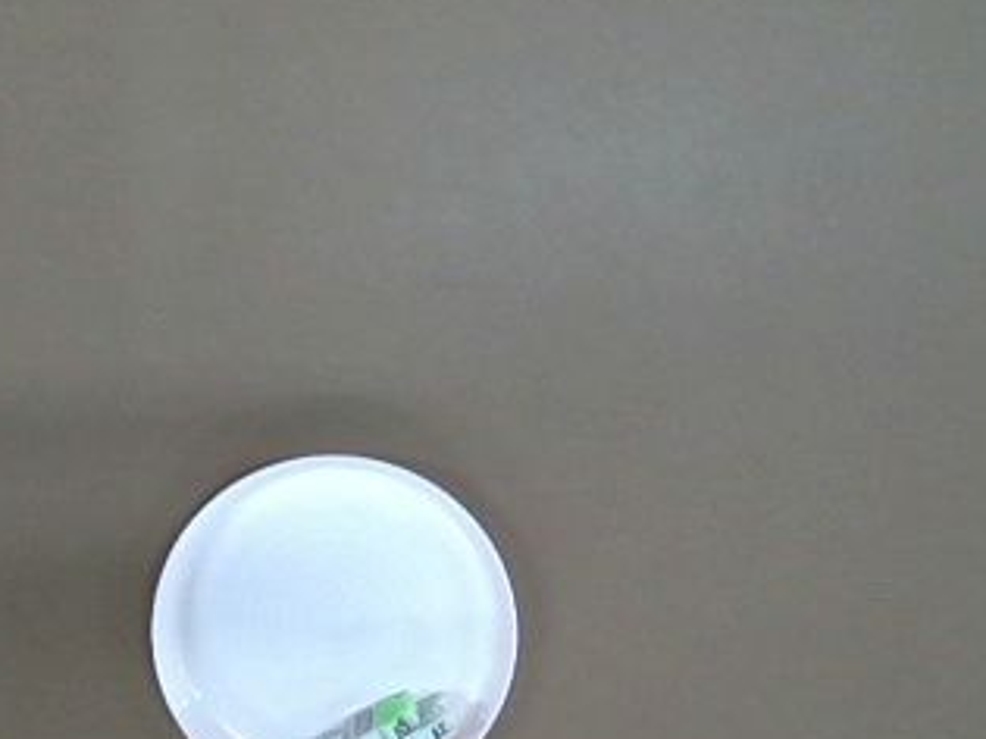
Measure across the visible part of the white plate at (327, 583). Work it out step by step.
Real size ≈ 18.3 cm
Edge pixels: (154, 634), (514, 634)
Size in pixels = 514 - 154 = 360 px
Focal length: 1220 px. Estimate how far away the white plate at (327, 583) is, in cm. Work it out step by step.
Distance = focal length * real size / size in pixels = 1220 * 18.3 / 360 = 62.0 cm
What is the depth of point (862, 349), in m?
0.608
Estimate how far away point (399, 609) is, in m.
0.623
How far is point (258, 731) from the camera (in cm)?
63.0
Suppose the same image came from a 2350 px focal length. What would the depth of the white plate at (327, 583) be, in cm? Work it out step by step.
Distance = focal length * real size / size in pixels = 2350 * 18.3 / 360 = 119.5 cm
